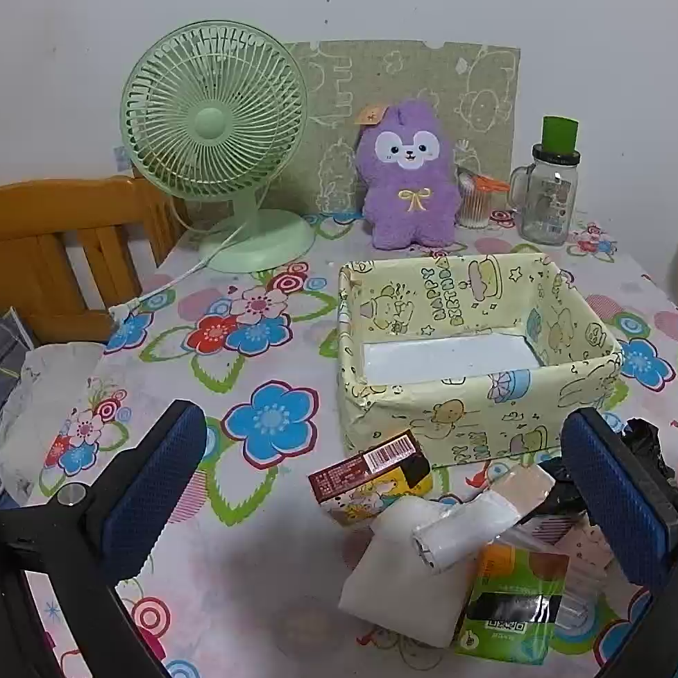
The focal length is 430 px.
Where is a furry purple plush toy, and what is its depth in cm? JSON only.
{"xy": [408, 175], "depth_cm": 56.9}
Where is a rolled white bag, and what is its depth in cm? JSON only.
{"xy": [467, 529], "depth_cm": 21.6}
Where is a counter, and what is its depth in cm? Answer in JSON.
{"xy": [252, 574], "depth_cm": 22.5}
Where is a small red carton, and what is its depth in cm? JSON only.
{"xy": [366, 466], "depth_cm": 24.4}
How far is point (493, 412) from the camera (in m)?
0.26
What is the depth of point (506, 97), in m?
0.62
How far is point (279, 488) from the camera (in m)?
0.29
